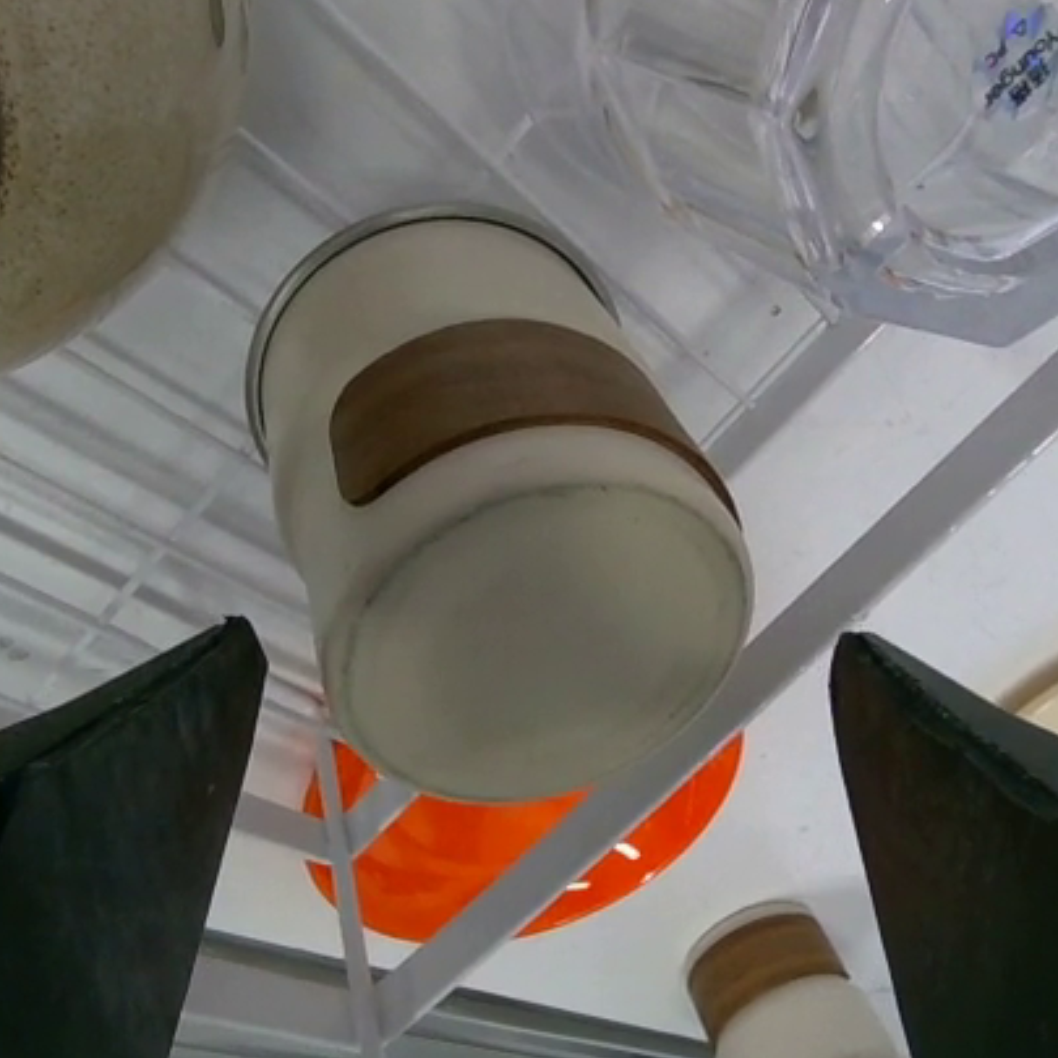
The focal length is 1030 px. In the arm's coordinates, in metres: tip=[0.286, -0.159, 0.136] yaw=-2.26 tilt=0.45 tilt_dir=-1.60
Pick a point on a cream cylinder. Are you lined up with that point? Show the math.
Cream cylinder: pixel (515, 544)
Spot straight below the gripper: (543, 648)
Error right in the image ≈ -0.005 m
Error up in the image ≈ 0.023 m
Image right, in the arm's axes = (cos(yaw), sin(yaw)) = (cos(-2.26), sin(-2.26)) = (-0.636, -0.772)
Image up, in the arm's axes = (-sin(yaw), cos(yaw)) = (0.772, -0.636)
Move = error right × image right + error up × image up = -0.005 × (-0.636, -0.772) + 0.023 × (0.772, -0.636) = (0.021, -0.011) m
New position = tip + move = (0.286, -0.159) + (0.021, -0.011) = (0.307, -0.170) m
Length of the move = √(0.021² + (-0.011)²) = 0.024 m
Lined up (within 0.02 m)? 0.024 ≥ 0.02, so no
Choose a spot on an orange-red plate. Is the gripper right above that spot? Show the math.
Orange-red plate: pixel (440, 858)
Spot straight below the gripper: (543, 648)
Error right in the image ≈ -0.001 m
Error up in the image ≈ -0.197 m
Image right, in the arm's axes = (cos(yaw), sin(yaw)) = (cos(-2.26), sin(-2.26)) = (-0.636, -0.772)
Image up, in the arm's axes = (-sin(yaw), cos(yaw)) = (0.772, -0.636)
Move = error right × image right + error up × image up = -0.001 × (-0.636, -0.772) + (-0.197) × (0.772, -0.636) = (-0.151, 0.126) m
New position = tip + move = (0.286, -0.159) + (-0.151, 0.126) = (0.135, -0.033) m
Length of the move = √((-0.151)² + 0.126²) = 0.197 m
Lined up (within 0.02 m)? 0.197 ≥ 0.02, so no
